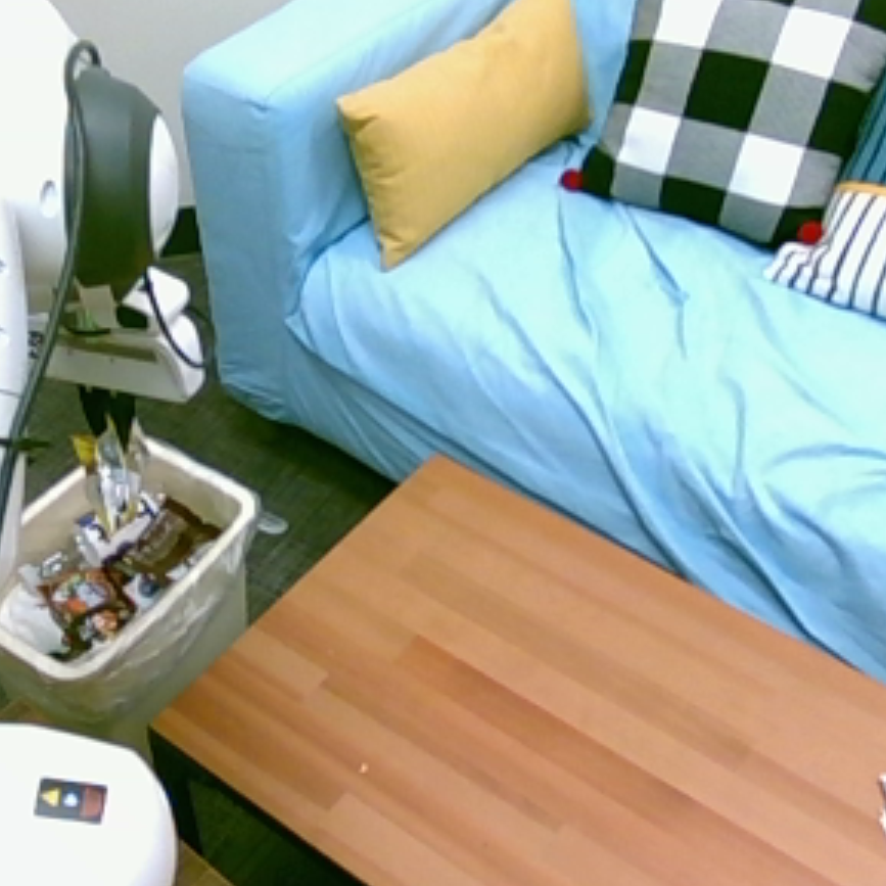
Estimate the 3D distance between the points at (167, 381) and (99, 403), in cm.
9.5
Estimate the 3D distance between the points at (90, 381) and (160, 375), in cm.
8.2
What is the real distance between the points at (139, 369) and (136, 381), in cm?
1.5
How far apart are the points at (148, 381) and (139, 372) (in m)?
0.012
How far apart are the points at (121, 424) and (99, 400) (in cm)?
3.2
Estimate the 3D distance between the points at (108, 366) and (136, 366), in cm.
3.1
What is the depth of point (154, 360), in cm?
112.9
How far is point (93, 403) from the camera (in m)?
1.196
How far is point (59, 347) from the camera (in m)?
1.158
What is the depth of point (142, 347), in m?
1.125
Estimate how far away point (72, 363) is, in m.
1.164
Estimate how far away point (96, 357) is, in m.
1.149
